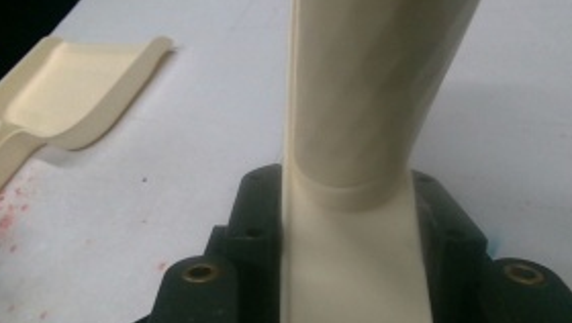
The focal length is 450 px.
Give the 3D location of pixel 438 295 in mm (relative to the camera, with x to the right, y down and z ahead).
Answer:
(28, 24, 78)

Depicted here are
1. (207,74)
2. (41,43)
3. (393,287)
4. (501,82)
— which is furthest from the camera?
(41,43)

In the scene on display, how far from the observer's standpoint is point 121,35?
0.387m

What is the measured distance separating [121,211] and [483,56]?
0.640 ft

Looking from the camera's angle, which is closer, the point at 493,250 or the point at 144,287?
the point at 493,250

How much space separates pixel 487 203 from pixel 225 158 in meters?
0.128

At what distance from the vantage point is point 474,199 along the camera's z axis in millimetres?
154

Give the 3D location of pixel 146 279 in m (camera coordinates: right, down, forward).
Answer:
(-0.064, 0.054, 0.203)

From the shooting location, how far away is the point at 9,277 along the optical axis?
25.3 centimetres

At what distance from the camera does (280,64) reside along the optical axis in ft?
0.843

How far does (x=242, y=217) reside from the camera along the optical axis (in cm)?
8.6

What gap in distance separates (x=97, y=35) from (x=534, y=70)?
365 millimetres

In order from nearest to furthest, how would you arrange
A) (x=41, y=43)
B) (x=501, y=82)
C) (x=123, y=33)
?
(x=501, y=82) < (x=123, y=33) < (x=41, y=43)

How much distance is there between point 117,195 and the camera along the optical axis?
9.94 inches

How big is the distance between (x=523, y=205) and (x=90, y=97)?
0.999ft

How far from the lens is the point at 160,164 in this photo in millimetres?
252

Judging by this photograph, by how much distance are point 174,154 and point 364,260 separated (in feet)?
0.611

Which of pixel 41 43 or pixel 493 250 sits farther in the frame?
pixel 41 43

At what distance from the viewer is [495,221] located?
0.146m

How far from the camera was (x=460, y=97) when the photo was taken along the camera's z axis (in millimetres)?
185

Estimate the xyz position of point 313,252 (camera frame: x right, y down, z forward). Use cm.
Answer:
(0.5, 1.8, 8.5)

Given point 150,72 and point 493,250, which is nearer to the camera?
point 493,250
